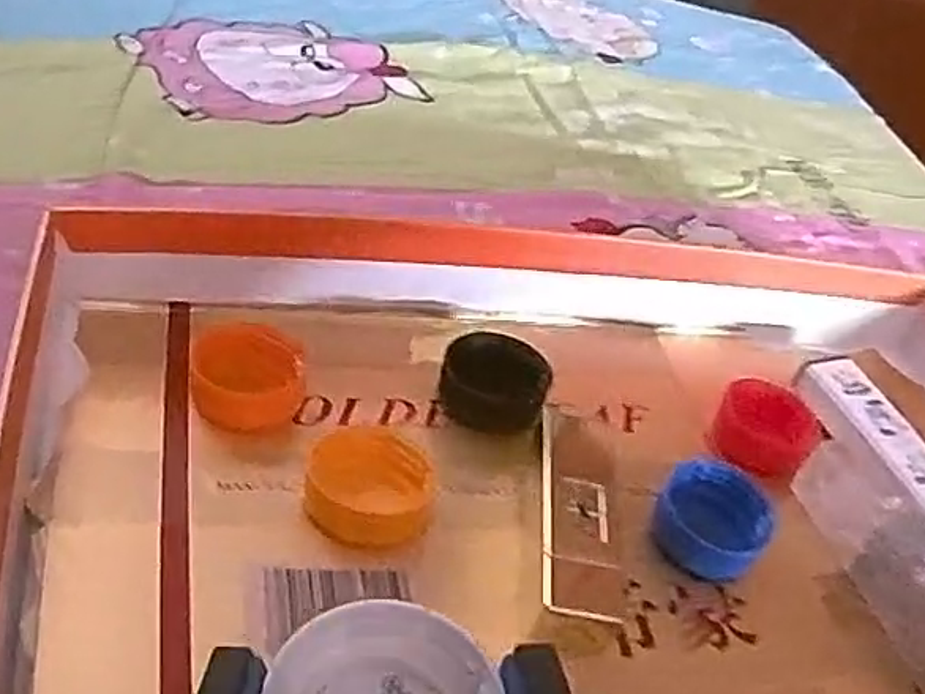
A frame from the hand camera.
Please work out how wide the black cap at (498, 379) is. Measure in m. About 0.029 m.
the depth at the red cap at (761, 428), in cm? About 27.1 cm.
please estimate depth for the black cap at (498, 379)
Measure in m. About 0.256 m.
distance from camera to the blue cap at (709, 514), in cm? About 23.5 cm.
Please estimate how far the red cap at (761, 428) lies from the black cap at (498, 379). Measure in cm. About 8.3 cm.
